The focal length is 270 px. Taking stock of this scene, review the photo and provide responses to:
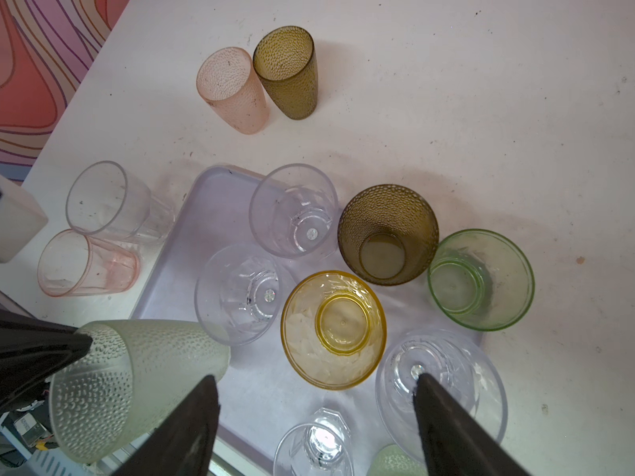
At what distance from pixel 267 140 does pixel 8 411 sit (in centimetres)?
48.7

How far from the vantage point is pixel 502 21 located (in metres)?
0.346

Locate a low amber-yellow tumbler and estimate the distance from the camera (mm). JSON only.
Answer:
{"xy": [334, 329], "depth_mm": 290}

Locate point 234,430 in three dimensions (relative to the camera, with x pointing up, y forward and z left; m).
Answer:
(-0.197, 0.291, 0.091)

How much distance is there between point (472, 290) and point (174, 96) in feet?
1.636

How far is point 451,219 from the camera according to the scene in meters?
0.301

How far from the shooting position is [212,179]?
374mm

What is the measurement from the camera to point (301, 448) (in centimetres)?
27.1

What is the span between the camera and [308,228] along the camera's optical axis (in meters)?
0.325

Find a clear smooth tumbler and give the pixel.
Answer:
(112, 201)

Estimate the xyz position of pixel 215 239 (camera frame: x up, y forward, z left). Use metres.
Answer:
(-0.002, 0.351, 0.136)

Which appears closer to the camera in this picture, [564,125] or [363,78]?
[564,125]

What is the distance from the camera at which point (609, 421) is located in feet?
0.774

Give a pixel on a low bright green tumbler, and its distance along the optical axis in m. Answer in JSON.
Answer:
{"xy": [481, 280], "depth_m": 0.268}

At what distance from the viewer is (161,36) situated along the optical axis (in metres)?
0.473

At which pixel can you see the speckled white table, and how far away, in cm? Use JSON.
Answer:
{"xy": [483, 123], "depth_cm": 31.9}

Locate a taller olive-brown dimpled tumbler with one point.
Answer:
(287,71)

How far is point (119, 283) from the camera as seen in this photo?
0.340 m

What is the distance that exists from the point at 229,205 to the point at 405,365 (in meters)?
0.276

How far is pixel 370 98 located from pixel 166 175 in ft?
1.022

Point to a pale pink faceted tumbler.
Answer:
(83, 264)

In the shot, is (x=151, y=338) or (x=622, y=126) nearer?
(x=151, y=338)

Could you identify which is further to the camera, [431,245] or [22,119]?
[22,119]
